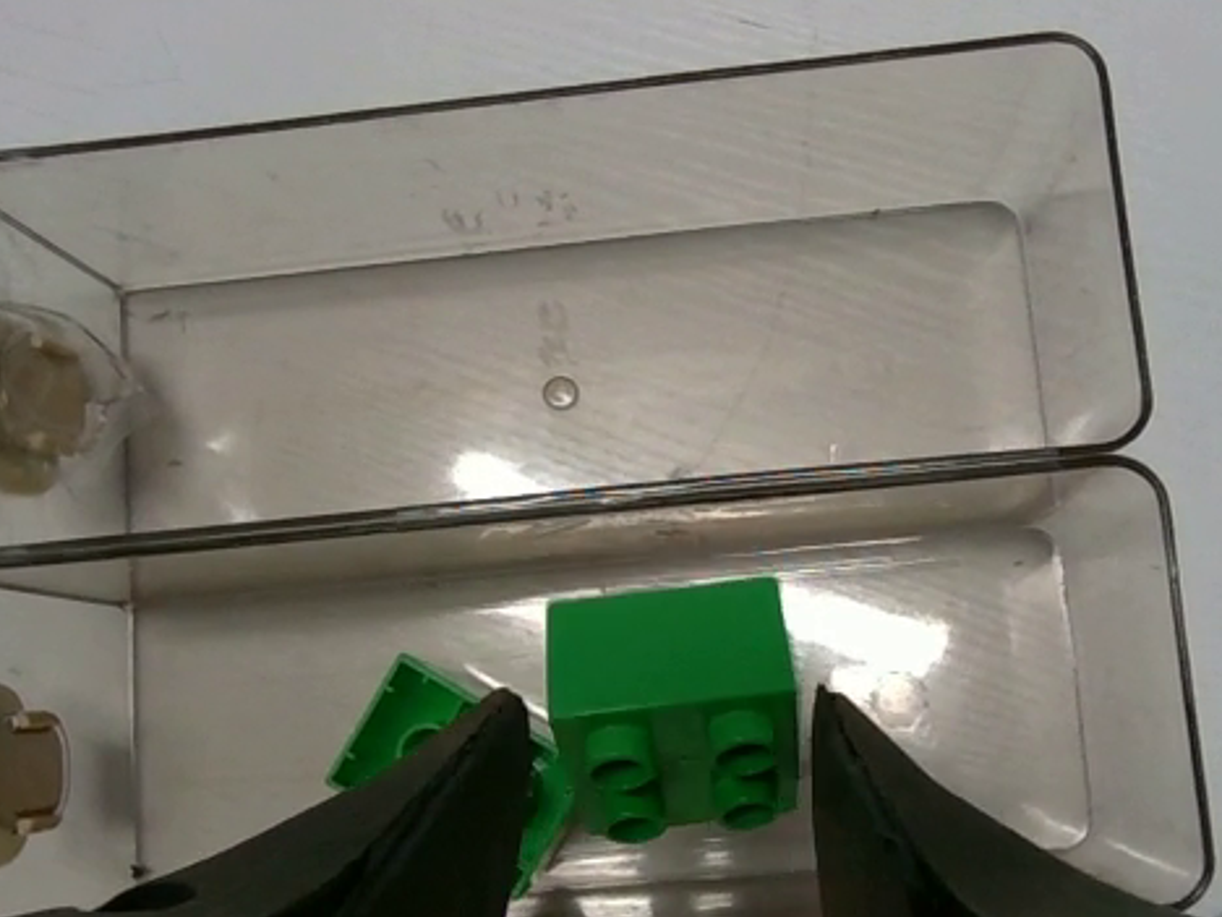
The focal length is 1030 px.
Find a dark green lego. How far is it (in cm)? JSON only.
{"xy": [672, 685], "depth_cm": 14.7}
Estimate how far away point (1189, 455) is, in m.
0.235
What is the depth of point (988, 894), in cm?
7.8
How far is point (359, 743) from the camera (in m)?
0.214
